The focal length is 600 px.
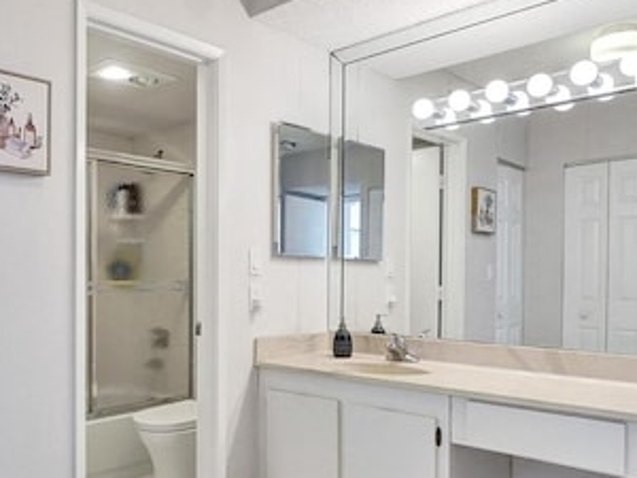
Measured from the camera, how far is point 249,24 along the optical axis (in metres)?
2.72

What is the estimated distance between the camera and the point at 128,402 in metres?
3.66

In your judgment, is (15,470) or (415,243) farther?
(415,243)

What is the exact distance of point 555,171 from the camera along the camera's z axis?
2.57 m

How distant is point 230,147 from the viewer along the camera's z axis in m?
2.59

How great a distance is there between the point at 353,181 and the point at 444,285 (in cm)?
70

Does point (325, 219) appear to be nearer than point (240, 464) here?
No

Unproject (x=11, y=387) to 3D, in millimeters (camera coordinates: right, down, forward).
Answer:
(-977, 473, 1753)

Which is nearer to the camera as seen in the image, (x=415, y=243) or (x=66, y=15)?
(x=66, y=15)

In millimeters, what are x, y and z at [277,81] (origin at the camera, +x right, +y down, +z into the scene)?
(-215, -728, 2859)

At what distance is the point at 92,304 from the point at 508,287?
234 centimetres

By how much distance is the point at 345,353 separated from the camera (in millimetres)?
2896

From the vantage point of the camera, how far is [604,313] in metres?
2.40

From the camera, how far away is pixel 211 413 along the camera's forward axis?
2.51 metres

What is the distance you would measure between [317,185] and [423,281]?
69cm

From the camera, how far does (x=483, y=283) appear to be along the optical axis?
2.72 meters

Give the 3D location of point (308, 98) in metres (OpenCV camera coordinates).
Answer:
(-0.07, -0.68, 3.03)

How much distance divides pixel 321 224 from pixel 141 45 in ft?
4.04

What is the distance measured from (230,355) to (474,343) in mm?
1043

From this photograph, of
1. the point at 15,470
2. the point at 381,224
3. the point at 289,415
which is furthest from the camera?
the point at 381,224

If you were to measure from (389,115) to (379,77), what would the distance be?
0.20 m

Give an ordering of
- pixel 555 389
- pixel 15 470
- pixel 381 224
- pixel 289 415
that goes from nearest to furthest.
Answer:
pixel 15 470 < pixel 555 389 < pixel 289 415 < pixel 381 224

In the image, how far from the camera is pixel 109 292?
12.0 ft
